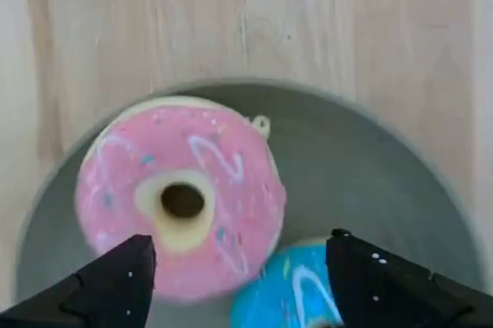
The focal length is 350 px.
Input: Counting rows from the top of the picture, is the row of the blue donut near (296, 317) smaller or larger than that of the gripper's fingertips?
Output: Larger.
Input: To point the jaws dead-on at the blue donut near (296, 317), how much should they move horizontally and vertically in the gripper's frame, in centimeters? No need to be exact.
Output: Right: 2 cm, then down: 4 cm.
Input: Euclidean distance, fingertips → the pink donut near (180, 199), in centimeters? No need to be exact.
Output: Around 3 cm.
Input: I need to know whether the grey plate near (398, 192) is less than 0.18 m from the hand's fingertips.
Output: Yep.
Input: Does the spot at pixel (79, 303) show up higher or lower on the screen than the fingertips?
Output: Lower.
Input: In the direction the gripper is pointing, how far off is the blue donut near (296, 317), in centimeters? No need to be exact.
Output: Around 1 cm.
